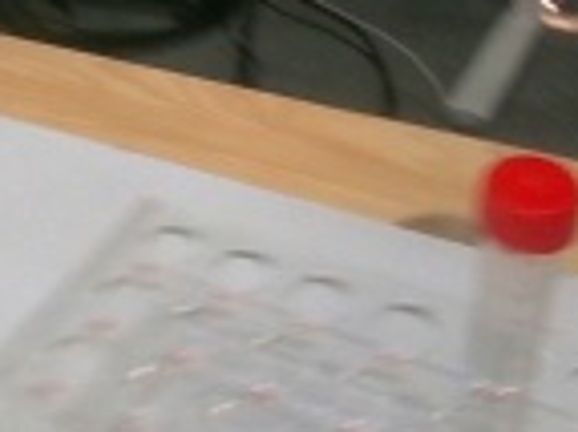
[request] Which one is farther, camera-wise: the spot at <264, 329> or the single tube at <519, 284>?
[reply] spot at <264, 329>
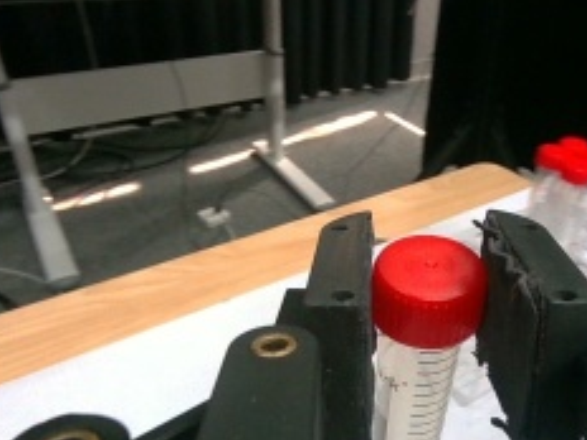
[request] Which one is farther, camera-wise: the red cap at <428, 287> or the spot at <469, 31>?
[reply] spot at <469, 31>
